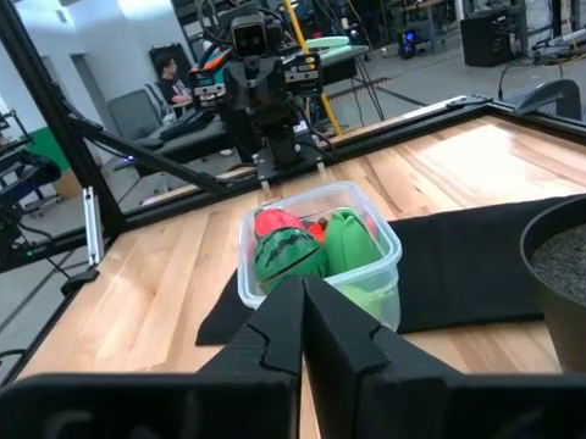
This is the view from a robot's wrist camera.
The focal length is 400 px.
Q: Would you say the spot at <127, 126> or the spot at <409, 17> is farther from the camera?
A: The spot at <409, 17>.
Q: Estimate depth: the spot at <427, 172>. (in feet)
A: 1.9 ft.
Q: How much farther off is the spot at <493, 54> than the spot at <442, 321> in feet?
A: 11.8 ft.
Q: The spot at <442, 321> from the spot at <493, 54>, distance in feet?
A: 14.3 ft.
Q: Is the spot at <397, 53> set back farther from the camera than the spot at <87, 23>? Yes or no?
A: Yes.
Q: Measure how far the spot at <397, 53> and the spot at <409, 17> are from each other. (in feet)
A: 1.3 ft.
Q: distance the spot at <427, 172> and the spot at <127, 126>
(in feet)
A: 11.0 ft.
